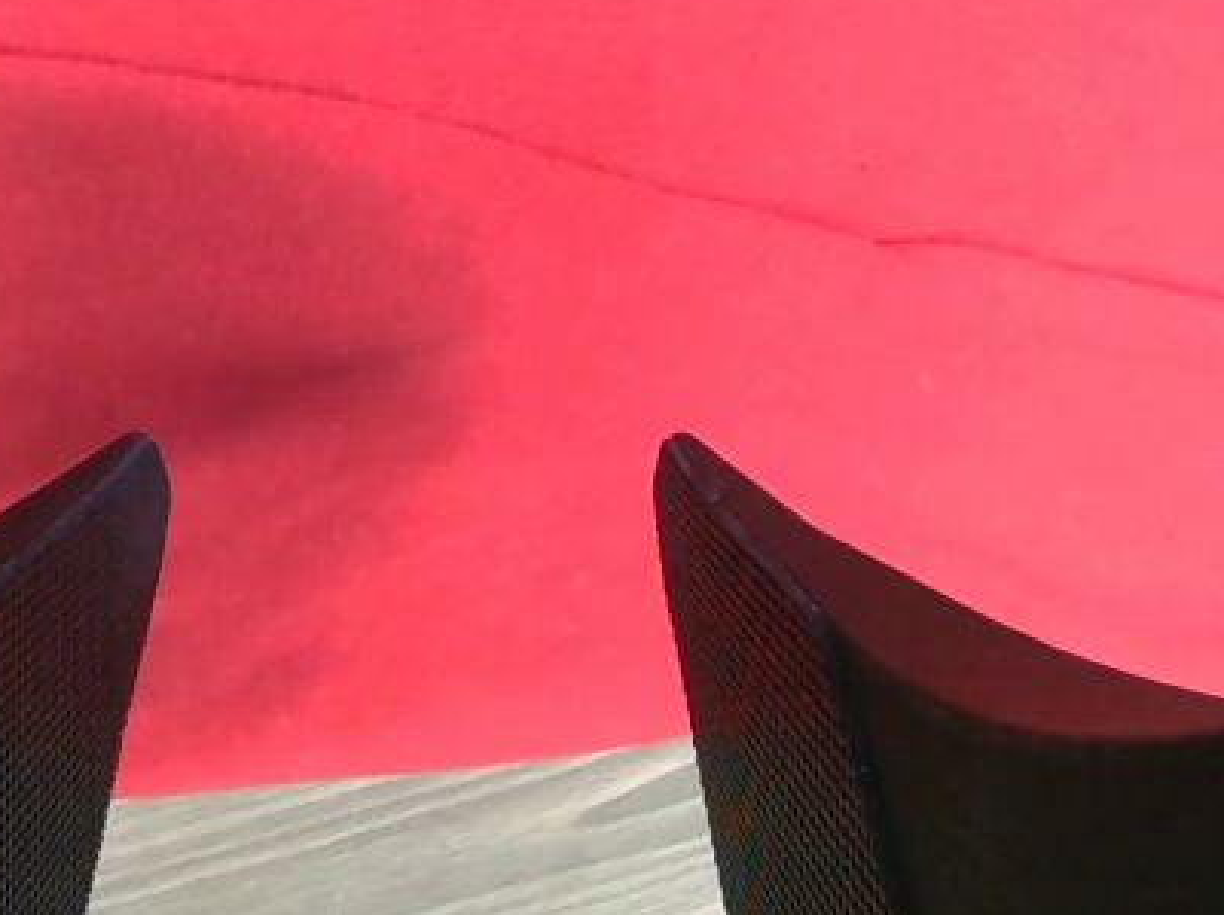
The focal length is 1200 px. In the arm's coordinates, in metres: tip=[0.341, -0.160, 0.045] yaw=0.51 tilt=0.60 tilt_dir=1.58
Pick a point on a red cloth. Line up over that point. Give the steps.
Red cloth: at (395, 38)
Going straight down, the gripper lands at: (348, 373)
Gap right in the picture ≈ 0.008 m
Gap up in the picture ≈ 0.048 m
Picture right, in the arm's axes = (cos(yaw), sin(yaw)) = (cos(0.51), sin(0.51)) = (0.873, 0.488)
Picture up, in the arm's axes = (-sin(yaw), cos(yaw)) = (-0.488, 0.873)
Move = gap right × picture right + gap up × picture up = 0.008 × (0.873, 0.488) + 0.048 × (-0.488, 0.873) = (-0.016, 0.046) m
Target = tip + move = (0.341, -0.160) + (-0.016, 0.046) = (0.325, -0.114) m
Length of the move = √((-0.016)² + 0.046²) = 0.049 m
Lined up before moving (within 0.02 m)? 0.049 ≥ 0.02, so no
